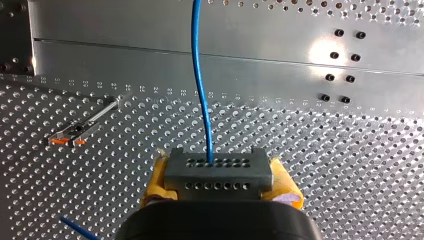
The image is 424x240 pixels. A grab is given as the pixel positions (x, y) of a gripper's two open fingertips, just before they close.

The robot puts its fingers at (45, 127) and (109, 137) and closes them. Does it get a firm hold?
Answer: Yes

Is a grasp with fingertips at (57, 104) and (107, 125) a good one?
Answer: No

